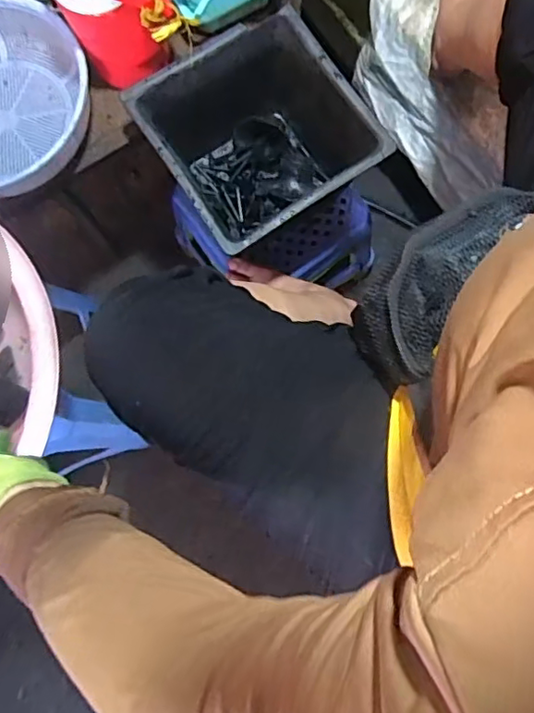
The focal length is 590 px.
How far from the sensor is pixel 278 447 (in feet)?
1.511

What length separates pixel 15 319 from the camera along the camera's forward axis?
73.2cm

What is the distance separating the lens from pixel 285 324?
529mm

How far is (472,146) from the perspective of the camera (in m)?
0.880

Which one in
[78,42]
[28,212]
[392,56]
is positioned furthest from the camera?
[28,212]

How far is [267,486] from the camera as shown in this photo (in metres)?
0.459

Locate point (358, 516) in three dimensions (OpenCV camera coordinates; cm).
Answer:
(6.7, 11.3, 44.8)

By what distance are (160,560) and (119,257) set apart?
89.6 cm

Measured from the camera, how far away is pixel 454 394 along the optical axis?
0.766 ft

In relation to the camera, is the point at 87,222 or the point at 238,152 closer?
the point at 238,152

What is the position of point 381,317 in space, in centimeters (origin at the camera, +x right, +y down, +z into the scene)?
(8.6, -3.1, 44.2)

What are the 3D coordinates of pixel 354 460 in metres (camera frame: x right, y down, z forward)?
(0.066, 0.075, 0.454)

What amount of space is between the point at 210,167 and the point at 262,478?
1.920ft

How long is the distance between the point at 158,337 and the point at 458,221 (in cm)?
24.8

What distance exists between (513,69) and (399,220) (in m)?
0.745

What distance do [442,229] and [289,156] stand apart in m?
0.495

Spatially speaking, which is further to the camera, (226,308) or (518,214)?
(226,308)

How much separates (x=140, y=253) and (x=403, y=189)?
0.567m

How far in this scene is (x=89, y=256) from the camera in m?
1.157

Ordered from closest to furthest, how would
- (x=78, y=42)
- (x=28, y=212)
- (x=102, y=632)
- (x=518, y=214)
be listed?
(x=102, y=632), (x=518, y=214), (x=78, y=42), (x=28, y=212)

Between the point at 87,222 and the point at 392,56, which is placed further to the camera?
the point at 87,222

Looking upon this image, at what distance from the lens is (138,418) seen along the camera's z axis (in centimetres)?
49.6

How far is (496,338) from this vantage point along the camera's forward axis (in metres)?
0.205
